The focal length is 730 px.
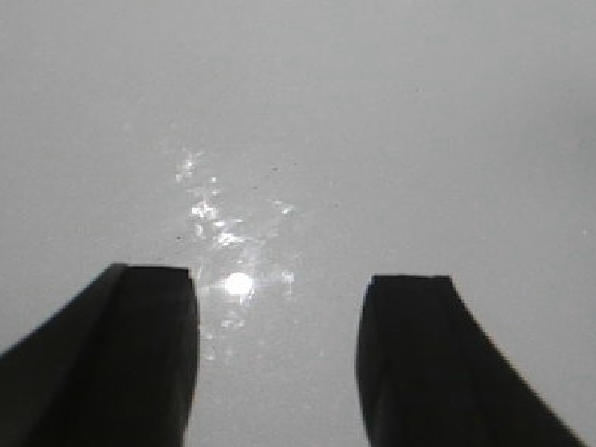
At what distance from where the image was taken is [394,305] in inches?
4.25

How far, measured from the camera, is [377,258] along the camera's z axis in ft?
1.293

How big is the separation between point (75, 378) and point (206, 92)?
0.388m

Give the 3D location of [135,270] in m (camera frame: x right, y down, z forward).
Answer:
(-0.025, 0.007, 0.114)

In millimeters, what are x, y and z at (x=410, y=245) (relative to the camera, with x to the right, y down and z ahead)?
(61, 11, 400)

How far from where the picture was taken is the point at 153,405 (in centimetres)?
8.6

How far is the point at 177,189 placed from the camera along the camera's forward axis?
0.414 meters

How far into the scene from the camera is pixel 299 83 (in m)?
0.468

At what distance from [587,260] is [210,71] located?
251 mm

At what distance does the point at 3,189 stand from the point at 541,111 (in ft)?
1.070

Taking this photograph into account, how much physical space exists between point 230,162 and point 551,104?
0.689 feet

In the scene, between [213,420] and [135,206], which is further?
[135,206]

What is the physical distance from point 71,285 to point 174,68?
16.6 centimetres

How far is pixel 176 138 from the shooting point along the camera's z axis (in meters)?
0.435

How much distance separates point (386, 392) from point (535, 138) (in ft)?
1.274

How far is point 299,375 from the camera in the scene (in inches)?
13.96

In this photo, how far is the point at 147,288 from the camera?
109 mm

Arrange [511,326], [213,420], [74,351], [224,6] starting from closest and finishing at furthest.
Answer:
1. [74,351]
2. [213,420]
3. [511,326]
4. [224,6]

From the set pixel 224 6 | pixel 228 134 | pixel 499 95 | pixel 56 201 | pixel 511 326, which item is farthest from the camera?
pixel 224 6

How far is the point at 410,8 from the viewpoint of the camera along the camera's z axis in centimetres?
51.8

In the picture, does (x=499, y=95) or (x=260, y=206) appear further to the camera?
(x=499, y=95)

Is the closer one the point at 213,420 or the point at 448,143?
the point at 213,420

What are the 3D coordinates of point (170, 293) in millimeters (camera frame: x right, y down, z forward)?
(-19, 10, 108)
